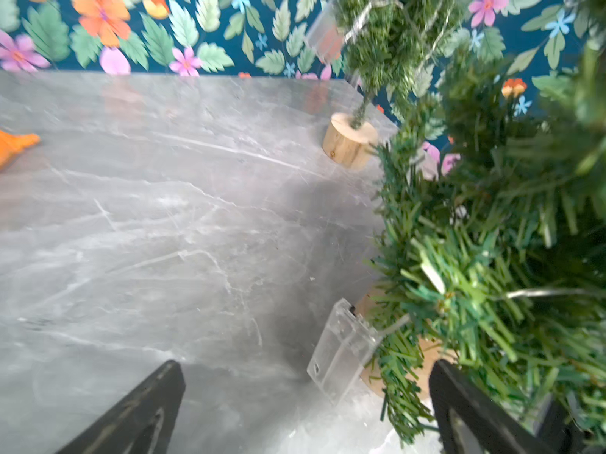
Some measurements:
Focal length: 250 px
Comparing how far the spot at (121, 143) and the spot at (195, 368) are from the camera, the farther is the spot at (121, 143).
The depth gap between the spot at (86, 165) and the farther spot at (237, 62) is 26.3 cm.
The actual distance between the spot at (72, 355) and the spot at (158, 30) is close to 51.9 cm.
Relative to the camera, the spot at (72, 355) sits at a depth of 20.6 cm.
In this image, the depth of the spot at (158, 30) is roughly 47.9 cm.
The camera's distance to the spot at (160, 61) comes out to 50.9 cm.
